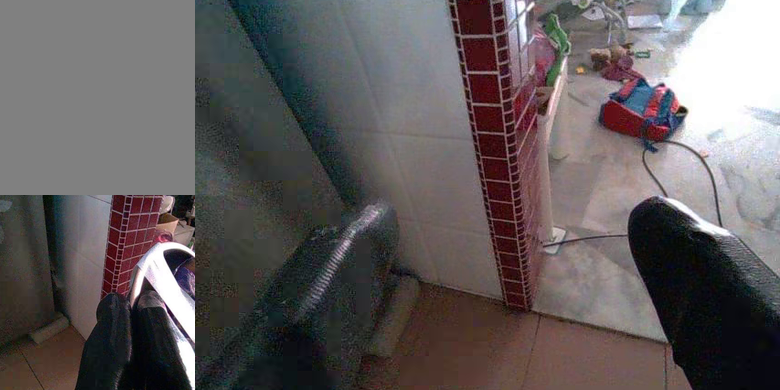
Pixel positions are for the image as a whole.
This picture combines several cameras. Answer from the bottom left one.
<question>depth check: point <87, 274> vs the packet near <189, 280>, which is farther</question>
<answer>I think point <87, 274>.</answer>
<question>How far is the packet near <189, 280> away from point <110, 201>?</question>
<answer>Just about 47.1 centimetres.</answer>
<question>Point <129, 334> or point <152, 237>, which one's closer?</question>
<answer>Point <129, 334> is in front.</answer>
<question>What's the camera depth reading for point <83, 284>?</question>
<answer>It's roughly 83.8 centimetres from the lens.</answer>
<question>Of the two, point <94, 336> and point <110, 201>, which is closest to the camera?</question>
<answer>Point <94, 336> is closer.</answer>
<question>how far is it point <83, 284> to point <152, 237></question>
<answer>The distance is about 35.5 centimetres.</answer>
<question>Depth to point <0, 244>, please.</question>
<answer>The depth is 64.7 centimetres.</answer>
